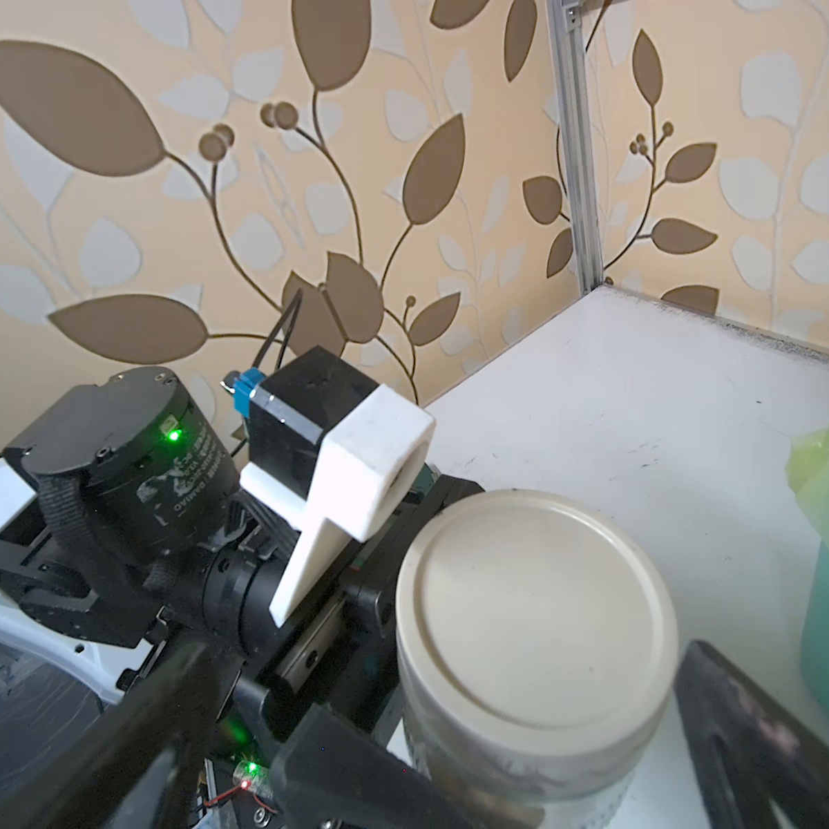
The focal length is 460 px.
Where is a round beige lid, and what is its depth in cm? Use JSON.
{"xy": [537, 626], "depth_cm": 12.8}
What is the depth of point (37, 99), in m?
0.44
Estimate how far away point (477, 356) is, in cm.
83.9
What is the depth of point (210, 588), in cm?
20.1
